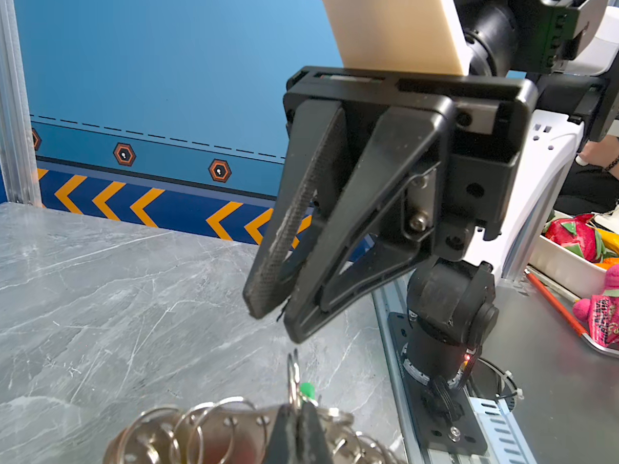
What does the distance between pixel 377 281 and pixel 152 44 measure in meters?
0.654

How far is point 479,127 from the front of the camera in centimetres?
12.7

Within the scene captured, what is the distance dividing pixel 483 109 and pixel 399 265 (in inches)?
2.45

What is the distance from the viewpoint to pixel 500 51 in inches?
7.39

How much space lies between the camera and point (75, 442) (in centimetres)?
29.3

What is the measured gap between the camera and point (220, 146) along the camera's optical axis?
0.669 m

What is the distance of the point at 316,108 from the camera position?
138mm

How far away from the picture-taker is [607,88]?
14.44 inches

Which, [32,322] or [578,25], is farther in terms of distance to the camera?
[32,322]

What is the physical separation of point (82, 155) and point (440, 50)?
2.493 ft

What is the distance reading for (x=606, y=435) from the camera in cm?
40.9

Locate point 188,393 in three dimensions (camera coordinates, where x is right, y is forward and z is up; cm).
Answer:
(-12.6, 35.5, -15.6)

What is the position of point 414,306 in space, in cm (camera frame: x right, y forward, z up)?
(11.4, 38.2, -7.6)

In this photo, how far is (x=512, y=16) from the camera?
0.647 feet

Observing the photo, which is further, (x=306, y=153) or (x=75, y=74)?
(x=75, y=74)

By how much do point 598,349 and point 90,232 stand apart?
0.846m

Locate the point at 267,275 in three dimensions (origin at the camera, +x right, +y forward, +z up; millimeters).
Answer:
(-15, 119, -14)

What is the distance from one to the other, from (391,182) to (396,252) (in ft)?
0.137

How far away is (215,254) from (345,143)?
50.4 cm

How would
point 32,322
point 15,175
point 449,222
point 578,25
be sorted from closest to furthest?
1. point 449,222
2. point 578,25
3. point 32,322
4. point 15,175

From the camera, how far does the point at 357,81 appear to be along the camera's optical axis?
0.146m

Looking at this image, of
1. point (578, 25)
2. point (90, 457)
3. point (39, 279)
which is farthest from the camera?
point (39, 279)

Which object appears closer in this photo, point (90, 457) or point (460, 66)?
point (460, 66)
